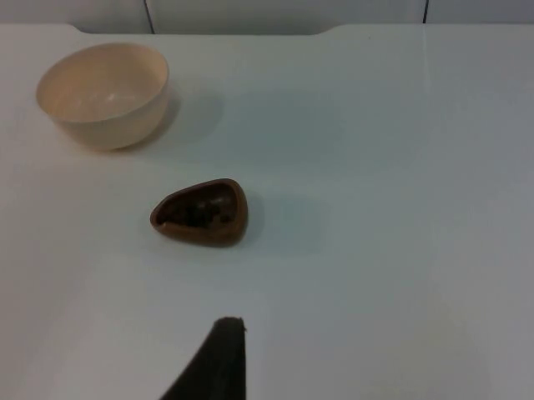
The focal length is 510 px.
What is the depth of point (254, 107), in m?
0.62
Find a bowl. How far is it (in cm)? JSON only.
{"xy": [104, 95], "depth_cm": 62.6}
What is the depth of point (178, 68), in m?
0.69
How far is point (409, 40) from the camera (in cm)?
68.7
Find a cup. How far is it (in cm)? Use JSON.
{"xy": [201, 213], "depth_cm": 49.8}
